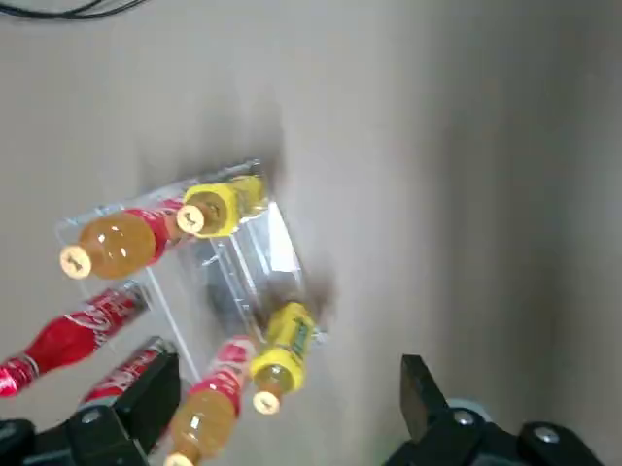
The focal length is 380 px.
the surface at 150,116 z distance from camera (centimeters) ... 58.6
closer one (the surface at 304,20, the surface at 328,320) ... surface at 304,20
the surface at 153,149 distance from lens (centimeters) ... 59.7
